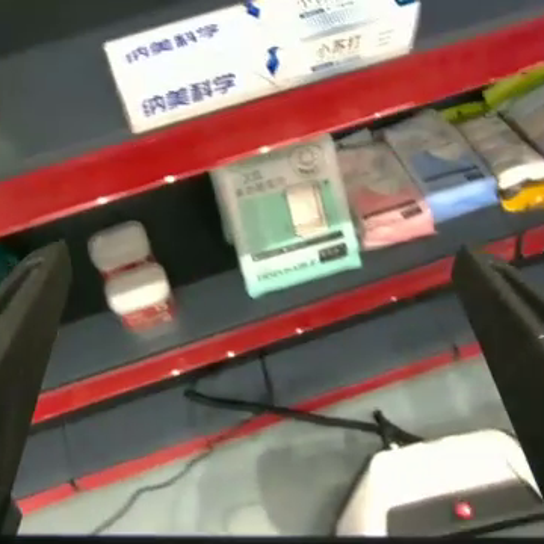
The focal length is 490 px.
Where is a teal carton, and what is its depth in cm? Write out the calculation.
Position in the image: (290, 231)
Endpoints: (227, 234), (347, 201)
Apparent span = √((347 - 227)² + (234 - 201)²) = 124 px
Real span ≈ 17.9 cm
Depth = focal length · real span / apparent span = 490 · 17.9 / 124 = 70.7 cm
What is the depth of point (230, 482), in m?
1.092
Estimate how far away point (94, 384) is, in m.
0.692
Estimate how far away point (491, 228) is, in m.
0.759
